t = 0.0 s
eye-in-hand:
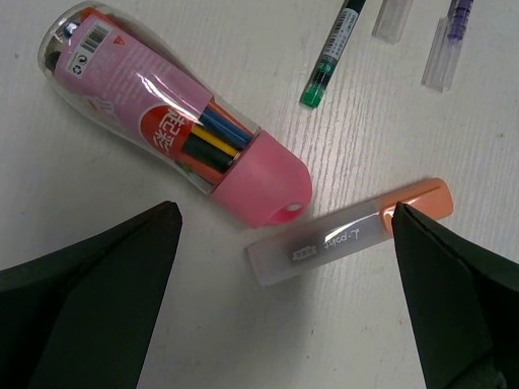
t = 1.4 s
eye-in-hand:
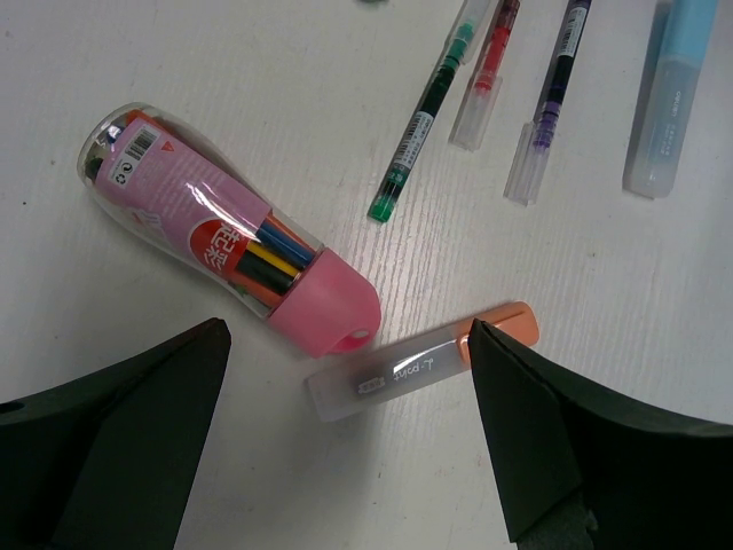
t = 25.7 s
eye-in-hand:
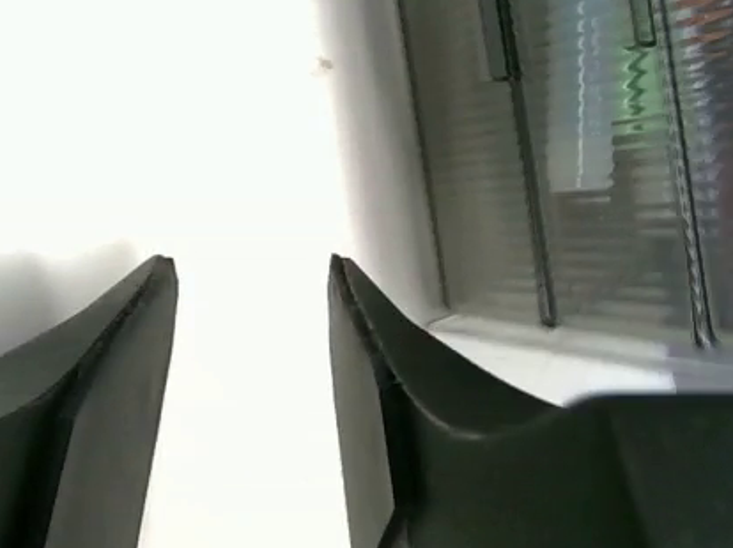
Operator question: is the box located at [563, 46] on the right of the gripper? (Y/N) Y
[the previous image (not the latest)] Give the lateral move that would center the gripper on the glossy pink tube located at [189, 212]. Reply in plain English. 61 mm left.
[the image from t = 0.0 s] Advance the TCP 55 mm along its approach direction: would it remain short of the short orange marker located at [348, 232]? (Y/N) N
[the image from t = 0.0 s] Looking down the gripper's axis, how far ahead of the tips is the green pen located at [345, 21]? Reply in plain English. About 122 mm along the axis.
